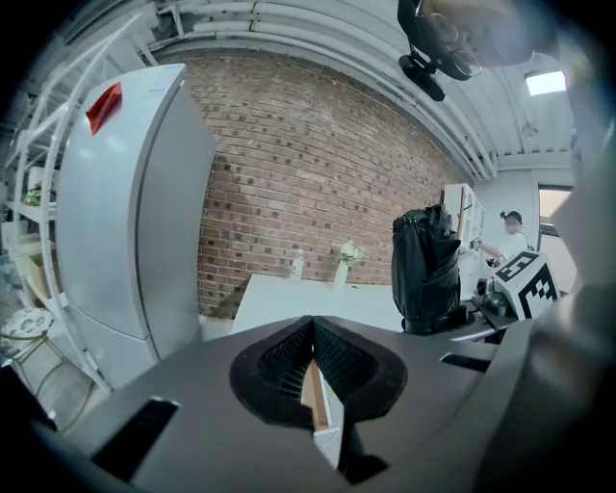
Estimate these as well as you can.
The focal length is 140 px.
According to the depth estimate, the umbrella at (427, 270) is 13.1cm from the camera.
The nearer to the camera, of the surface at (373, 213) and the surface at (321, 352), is the surface at (321, 352).
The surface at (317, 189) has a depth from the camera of 93.0cm.
